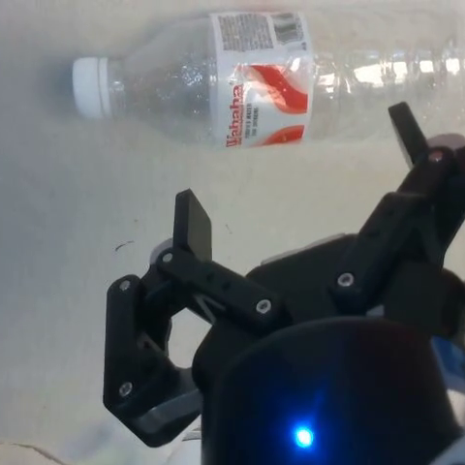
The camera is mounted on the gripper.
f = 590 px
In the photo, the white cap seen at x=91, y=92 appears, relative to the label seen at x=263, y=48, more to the left.
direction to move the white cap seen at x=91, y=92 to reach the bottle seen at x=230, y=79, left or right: right
